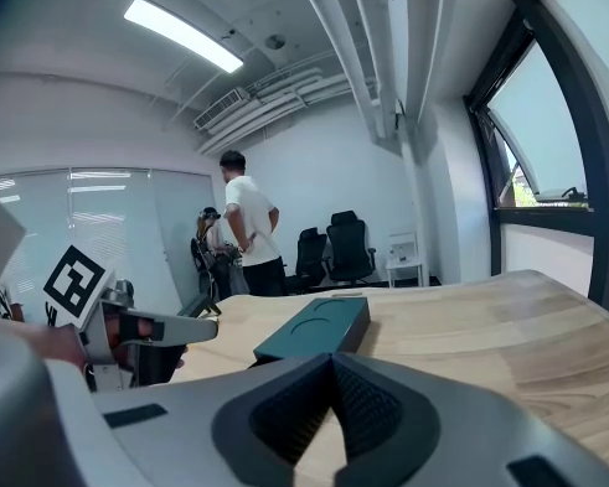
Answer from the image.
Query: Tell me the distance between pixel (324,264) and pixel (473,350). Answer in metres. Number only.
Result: 2.311
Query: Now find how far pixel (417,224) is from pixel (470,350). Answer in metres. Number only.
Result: 1.861
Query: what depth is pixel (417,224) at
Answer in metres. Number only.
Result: 1.785
